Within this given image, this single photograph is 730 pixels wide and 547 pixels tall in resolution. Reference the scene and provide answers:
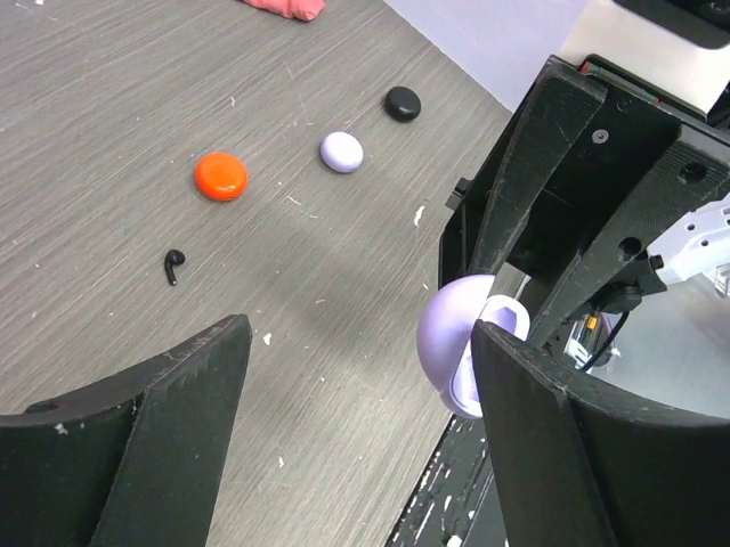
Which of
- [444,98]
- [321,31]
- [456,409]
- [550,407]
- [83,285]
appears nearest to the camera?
[550,407]

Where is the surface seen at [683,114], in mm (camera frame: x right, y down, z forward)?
(112, -57, 156)

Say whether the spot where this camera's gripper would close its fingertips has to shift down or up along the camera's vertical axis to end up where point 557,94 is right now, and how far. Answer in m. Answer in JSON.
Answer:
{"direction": "up", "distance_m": 0.080}

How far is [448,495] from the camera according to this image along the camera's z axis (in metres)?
0.41

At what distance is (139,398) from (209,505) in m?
0.05

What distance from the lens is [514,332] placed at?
0.17 m

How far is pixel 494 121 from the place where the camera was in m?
0.66

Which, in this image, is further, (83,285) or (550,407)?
(83,285)

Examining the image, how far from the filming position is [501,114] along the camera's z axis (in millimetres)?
668

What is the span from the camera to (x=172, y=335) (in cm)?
38.0

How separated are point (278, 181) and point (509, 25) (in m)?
0.42

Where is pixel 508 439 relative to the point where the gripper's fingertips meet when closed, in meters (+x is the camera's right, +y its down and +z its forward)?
(0.038, 0.024, -0.038)

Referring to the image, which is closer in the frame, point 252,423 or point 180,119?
point 252,423

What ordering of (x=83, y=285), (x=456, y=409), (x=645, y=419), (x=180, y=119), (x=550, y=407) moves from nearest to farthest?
(x=645, y=419)
(x=550, y=407)
(x=456, y=409)
(x=83, y=285)
(x=180, y=119)

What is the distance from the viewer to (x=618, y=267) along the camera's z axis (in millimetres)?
169

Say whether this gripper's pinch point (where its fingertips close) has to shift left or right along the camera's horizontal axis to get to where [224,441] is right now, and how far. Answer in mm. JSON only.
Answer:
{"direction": "left", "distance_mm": 37}

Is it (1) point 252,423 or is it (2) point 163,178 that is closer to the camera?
(1) point 252,423

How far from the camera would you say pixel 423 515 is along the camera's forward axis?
399 mm

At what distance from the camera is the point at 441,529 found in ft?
1.31

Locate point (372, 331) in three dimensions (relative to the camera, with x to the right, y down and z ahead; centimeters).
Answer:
(0.7, 5.6, 45.1)

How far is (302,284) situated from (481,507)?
273 millimetres

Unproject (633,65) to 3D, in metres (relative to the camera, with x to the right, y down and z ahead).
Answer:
(0.097, -0.076, 0.160)

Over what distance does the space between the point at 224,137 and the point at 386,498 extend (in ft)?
1.28

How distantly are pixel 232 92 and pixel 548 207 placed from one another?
41.6 cm

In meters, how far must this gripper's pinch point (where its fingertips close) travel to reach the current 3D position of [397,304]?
0.33

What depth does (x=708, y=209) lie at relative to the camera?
38.7 centimetres

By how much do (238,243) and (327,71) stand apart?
275 mm
